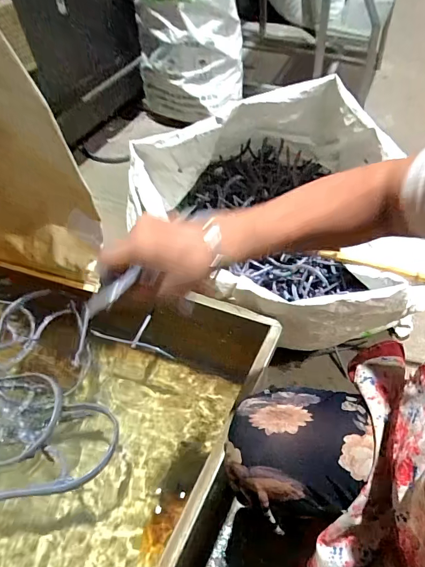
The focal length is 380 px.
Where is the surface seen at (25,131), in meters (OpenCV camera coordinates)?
(-0.268, -0.210, 0.671)

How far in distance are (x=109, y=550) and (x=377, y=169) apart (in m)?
0.689

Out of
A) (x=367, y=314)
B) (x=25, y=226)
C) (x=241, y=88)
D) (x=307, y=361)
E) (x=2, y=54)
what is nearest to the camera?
(x=2, y=54)

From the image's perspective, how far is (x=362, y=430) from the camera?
1.115 feet

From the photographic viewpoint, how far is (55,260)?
82.7 cm

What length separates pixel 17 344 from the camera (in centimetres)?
79.7

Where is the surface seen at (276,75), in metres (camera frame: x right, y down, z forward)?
(0.412, -1.152, 2.468)

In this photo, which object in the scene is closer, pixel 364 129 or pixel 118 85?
pixel 364 129

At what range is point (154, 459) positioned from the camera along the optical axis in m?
0.709

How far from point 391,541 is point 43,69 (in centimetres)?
191.1

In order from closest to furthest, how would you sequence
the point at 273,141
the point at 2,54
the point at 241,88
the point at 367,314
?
the point at 2,54 → the point at 367,314 → the point at 273,141 → the point at 241,88

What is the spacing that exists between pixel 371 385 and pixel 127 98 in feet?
5.741

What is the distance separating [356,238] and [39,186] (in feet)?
1.893

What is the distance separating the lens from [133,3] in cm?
161.0

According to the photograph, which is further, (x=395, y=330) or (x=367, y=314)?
(x=395, y=330)

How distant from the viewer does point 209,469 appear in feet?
1.612

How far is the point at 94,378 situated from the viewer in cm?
81.2

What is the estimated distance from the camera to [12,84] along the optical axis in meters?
0.606

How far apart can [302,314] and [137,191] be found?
1.226 ft

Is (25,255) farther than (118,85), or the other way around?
(118,85)

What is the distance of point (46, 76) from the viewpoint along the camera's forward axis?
1.717 m

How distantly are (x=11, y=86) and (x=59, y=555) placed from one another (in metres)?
0.702

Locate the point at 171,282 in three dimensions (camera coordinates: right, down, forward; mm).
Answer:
(-33, 6, 370)
